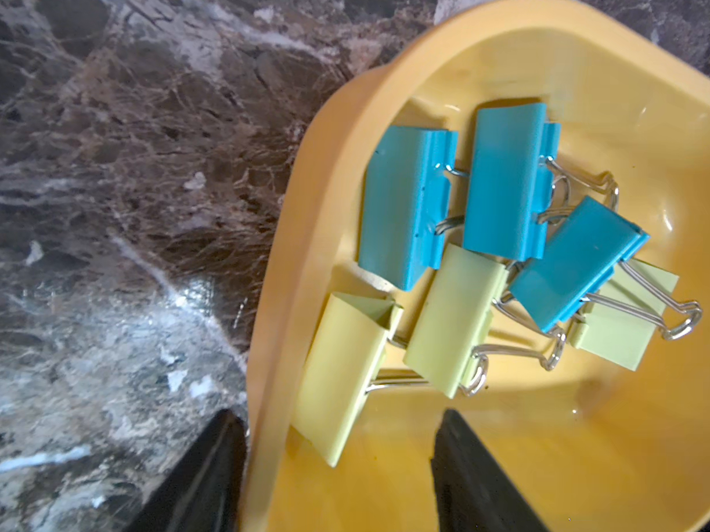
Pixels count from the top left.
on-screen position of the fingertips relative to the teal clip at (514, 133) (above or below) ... Below.
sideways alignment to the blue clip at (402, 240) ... Right by 2 centimeters.
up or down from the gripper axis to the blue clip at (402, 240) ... Up.
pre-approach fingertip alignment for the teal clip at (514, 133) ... Right by 6 centimeters, up by 5 centimeters.
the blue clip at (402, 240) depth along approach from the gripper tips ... 5 centimeters.
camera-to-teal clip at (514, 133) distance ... 13 centimeters.
